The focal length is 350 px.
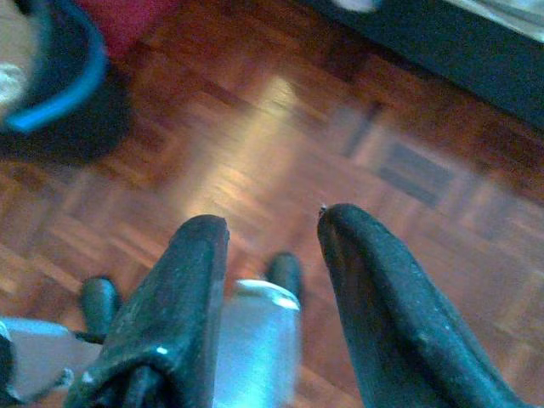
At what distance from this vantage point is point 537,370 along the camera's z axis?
0.619 meters

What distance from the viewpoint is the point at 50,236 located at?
0.709 metres

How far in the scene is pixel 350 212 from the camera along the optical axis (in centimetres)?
8.8

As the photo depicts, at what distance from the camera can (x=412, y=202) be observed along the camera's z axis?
635 mm

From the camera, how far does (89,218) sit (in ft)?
2.284

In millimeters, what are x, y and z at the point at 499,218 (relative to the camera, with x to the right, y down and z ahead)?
(417, 31, 616)

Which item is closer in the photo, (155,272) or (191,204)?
(155,272)

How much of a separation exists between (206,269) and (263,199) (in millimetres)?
591

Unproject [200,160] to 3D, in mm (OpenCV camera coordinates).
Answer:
(-138, -81, 667)

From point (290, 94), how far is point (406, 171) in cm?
26.1

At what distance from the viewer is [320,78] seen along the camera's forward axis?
0.641m

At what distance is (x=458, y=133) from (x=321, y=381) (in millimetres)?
534

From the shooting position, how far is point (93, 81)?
0.456m

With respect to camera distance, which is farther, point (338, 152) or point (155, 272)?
point (338, 152)

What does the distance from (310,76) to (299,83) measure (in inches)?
0.99

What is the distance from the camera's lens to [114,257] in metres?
0.698

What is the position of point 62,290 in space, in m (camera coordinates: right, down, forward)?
(-0.440, 0.188, 0.719)

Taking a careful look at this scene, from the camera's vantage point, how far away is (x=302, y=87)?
644 millimetres

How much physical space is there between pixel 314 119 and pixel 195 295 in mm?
615

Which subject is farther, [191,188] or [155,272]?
[191,188]

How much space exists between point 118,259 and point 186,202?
18.8 centimetres
